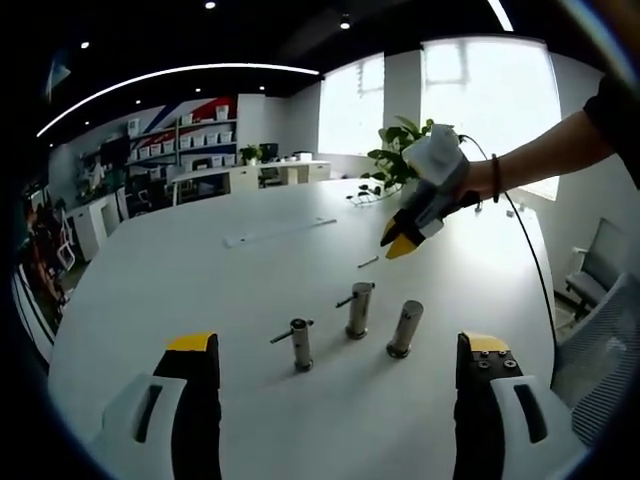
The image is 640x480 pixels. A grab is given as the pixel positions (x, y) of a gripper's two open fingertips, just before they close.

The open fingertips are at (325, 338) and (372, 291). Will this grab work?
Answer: Yes

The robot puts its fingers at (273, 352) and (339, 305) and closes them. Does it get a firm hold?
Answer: No

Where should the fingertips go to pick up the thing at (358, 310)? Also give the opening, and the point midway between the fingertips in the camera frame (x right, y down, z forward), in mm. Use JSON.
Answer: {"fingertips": [[345, 293], [373, 331]], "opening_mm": 64, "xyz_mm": [26, 69, 210]}

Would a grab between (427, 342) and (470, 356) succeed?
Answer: No

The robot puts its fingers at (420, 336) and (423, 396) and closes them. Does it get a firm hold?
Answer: No

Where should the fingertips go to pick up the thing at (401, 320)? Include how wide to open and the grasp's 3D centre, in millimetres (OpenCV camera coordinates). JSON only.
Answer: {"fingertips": [[385, 329], [424, 330]], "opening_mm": 40, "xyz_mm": [70, 84, 183]}

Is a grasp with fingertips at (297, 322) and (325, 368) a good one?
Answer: Yes

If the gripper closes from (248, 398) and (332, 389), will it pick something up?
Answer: No

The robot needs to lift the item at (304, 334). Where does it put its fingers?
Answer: [[289, 340], [311, 355]]

